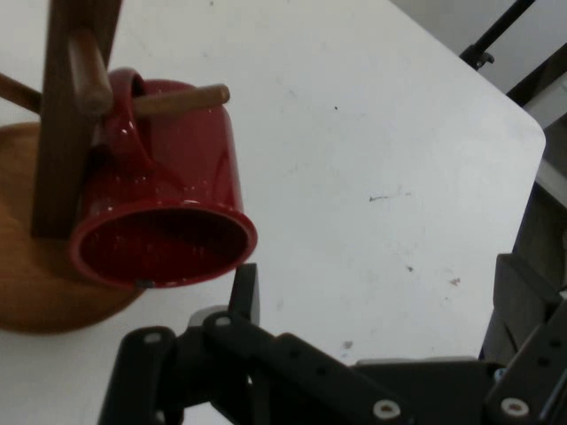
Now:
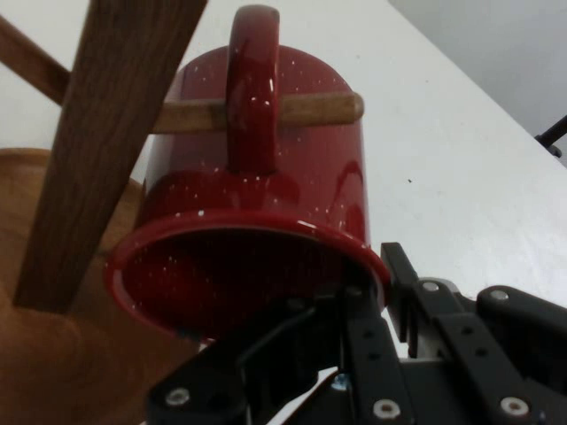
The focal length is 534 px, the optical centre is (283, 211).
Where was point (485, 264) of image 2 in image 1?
[399, 170]
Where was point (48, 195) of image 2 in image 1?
[41, 165]
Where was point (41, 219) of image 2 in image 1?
[39, 180]
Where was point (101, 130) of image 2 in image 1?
[65, 127]
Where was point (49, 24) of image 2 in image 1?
[19, 16]
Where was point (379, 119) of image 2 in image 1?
[309, 56]
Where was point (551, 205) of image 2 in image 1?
[466, 113]
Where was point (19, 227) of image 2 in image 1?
[25, 182]
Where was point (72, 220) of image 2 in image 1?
[59, 178]
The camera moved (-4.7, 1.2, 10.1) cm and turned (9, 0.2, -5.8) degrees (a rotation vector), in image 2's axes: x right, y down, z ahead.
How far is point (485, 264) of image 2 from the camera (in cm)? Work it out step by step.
Same point in image 1: (399, 170)
Lens distortion: small
With the camera's turn undone = (399, 170) rotated by (-9, -0.2, 5.8) degrees = (397, 266)
Parallax in x = 397 − 485 = -88 px
Pixels from centre = 397 − 283 = 114 px
Depth = (focal length × move right − pixels from centre × move ahead) / parallax = (534 × (-4.7) − 114 × 10.1) / (-88) = (-2509.8 − 1151.4) / (-88) = -3661.2 / (-88) = 41.6 cm
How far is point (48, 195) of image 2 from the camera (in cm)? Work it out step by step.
Same point in image 1: (41, 165)
Lens distortion: small
With the camera's turn undone = (41, 165) rotated by (-9, -0.2, 5.8) degrees = (42, 225)
Parallax in y = 225 − 195 = 30 px
Pixels from centre = 225 − 211 = 14 px
Depth = (focal length × move down − pixels from centre × move ahead) / parallax = (534 × 1.2 − 14 × 10.1) / 30 = (640.8 − 141.4) / 30 = 499.4 / 30 = 16.6 cm
